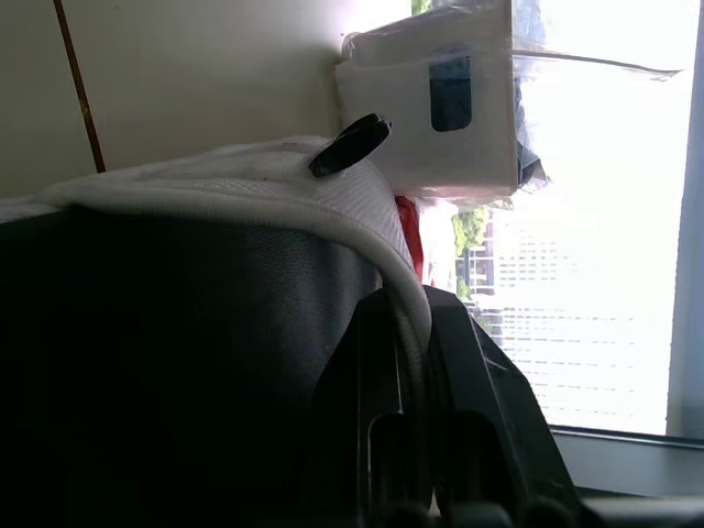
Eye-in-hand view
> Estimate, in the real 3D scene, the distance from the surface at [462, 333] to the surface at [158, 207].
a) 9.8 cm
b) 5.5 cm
b)
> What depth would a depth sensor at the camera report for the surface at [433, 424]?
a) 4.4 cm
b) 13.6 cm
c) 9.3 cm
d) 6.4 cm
d)
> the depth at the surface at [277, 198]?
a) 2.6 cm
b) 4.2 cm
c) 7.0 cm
c)
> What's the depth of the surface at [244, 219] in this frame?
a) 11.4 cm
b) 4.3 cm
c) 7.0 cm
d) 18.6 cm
c)
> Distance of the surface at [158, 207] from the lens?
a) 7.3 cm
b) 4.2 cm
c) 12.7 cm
a)
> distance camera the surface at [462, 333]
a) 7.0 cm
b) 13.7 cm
a)
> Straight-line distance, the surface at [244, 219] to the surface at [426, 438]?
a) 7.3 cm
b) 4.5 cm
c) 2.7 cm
b)
